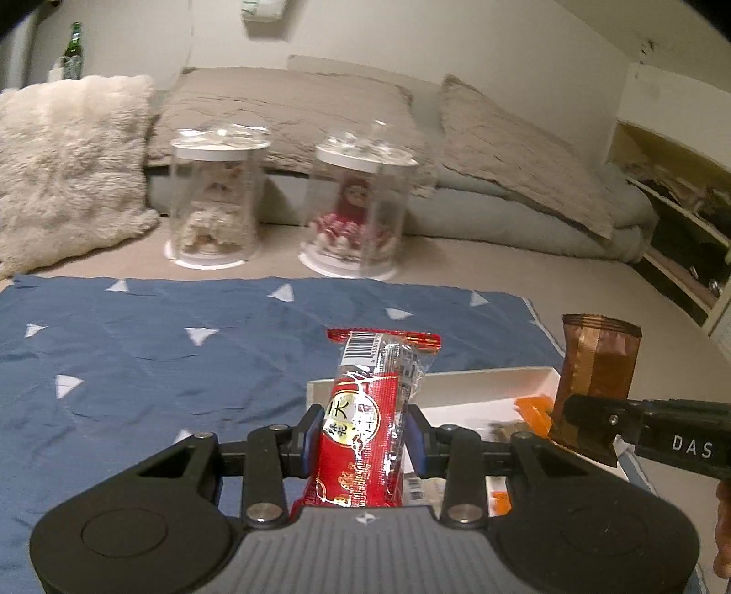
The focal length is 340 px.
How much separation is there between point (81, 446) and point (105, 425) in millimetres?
36

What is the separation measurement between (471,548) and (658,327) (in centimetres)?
111.6

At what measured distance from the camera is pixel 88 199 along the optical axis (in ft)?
1.370

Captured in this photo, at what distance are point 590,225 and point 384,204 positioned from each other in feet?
2.672

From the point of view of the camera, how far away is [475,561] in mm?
47

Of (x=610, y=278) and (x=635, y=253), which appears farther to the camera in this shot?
(x=635, y=253)

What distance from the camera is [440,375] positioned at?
0.357 m

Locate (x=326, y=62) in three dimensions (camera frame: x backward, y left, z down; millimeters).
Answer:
(-782, 115, -815)

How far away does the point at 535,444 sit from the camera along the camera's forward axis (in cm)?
8.8

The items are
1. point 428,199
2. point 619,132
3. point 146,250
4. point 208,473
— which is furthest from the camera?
point 619,132

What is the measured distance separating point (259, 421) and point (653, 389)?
2.356 feet

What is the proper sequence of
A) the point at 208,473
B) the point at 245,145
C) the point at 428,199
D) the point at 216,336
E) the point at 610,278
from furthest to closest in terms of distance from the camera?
the point at 610,278 → the point at 428,199 → the point at 245,145 → the point at 216,336 → the point at 208,473

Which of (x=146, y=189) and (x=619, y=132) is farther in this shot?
(x=619, y=132)

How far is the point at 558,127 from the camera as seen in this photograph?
1.044 m

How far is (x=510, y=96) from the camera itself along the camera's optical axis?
37.18 inches

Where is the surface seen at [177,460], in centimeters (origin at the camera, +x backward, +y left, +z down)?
(-8.4, 5.4, 3.6)

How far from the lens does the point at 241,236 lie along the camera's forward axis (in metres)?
0.566

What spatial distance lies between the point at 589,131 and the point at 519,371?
1.399m

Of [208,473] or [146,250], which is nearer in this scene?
[208,473]

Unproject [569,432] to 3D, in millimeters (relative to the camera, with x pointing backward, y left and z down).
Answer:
(-165, -118, 57)

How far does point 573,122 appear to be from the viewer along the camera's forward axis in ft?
3.376

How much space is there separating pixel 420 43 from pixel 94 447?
125.6cm

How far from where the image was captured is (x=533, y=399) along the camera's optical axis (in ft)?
1.249
